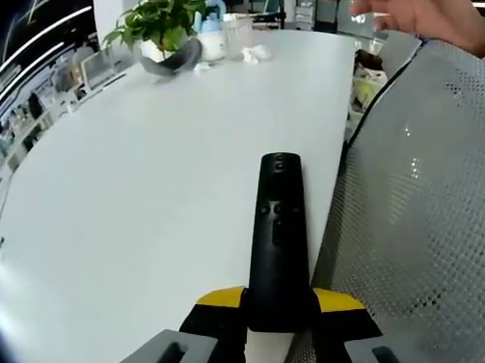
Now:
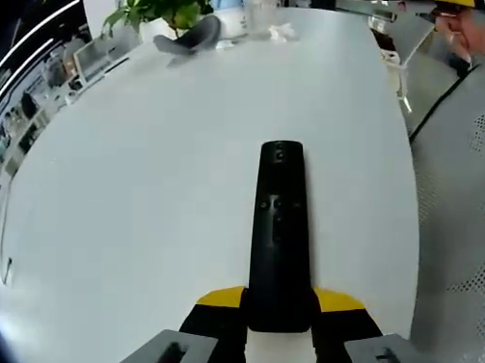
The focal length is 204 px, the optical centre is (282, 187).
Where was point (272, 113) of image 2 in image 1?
[213, 126]
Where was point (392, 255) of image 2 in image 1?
hidden
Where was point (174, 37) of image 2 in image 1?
[160, 58]
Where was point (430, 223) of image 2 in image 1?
[351, 230]
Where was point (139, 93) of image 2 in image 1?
[123, 109]
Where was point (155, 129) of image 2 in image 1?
[125, 140]
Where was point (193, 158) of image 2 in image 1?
[143, 163]
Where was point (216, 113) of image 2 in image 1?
[171, 127]
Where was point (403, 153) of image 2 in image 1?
[330, 158]
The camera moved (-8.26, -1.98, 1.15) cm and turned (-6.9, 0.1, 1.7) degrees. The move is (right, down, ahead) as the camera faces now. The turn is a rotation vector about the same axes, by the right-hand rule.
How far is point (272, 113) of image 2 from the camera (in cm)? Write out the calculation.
Same point in image 1: (213, 126)
Lens distortion: too large to triangulate
Estimated depth ≈ 22.6 cm
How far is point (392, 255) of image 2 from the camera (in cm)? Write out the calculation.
Same point in image 1: hidden, so can't triangulate
Estimated depth ≈ 13.3 cm
